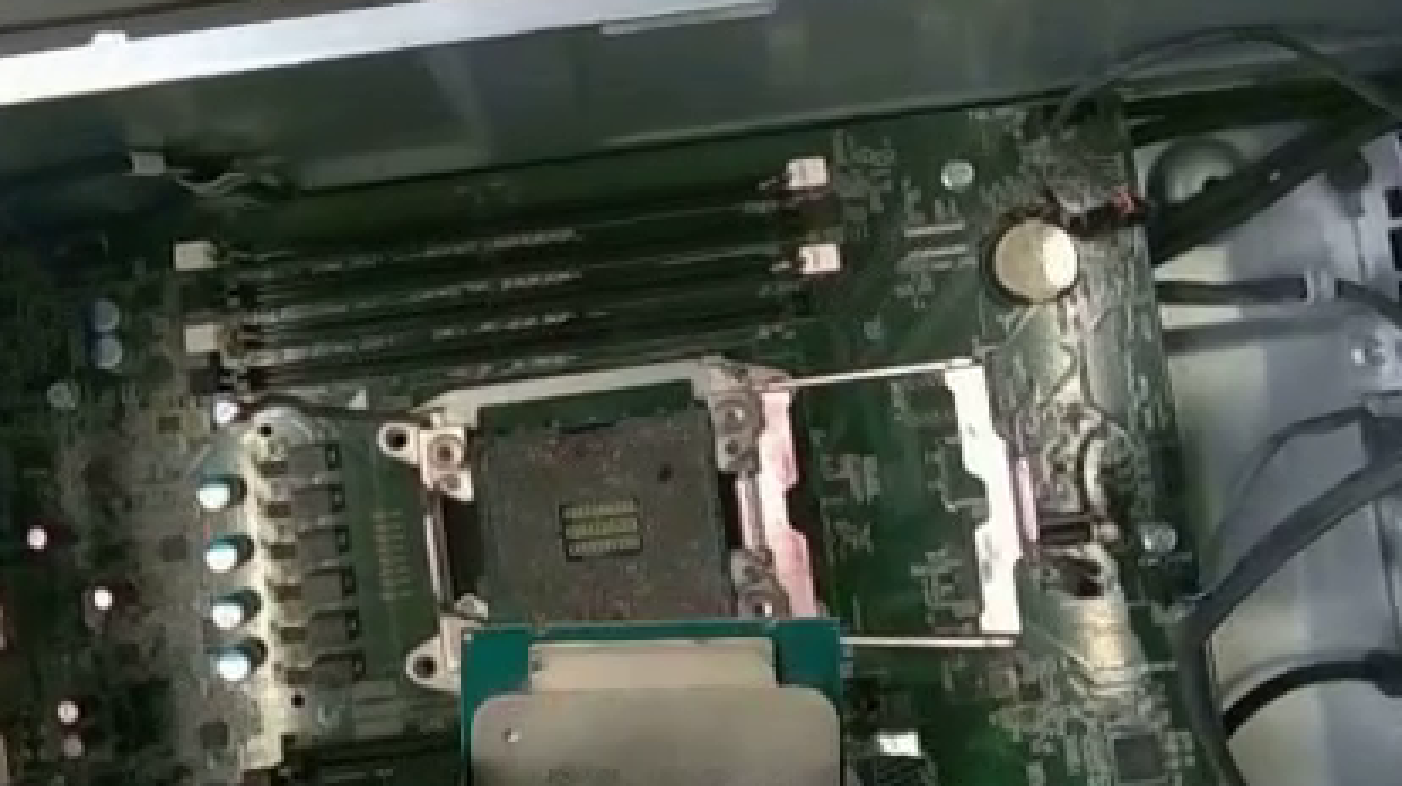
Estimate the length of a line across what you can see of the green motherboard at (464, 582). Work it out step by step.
Physical span ~ 28.3 cm
Endpoints: (3, 622), (1181, 521)
Span in the image = sqrt((1181 - 3)**2 + (622 - 521)**2) = 1182 px
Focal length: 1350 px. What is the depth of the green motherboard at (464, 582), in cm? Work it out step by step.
Distance from the camera = focal length * physical span / span in the image = 1350 * 28.3 / 1182 = 32.3 cm
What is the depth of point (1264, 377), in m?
0.343
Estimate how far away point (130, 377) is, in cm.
33.4
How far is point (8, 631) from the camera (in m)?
0.307
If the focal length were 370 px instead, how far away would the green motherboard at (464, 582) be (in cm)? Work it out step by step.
Distance from the camera = focal length * physical span / span in the image = 370 * 28.3 / 1182 = 8.9 cm
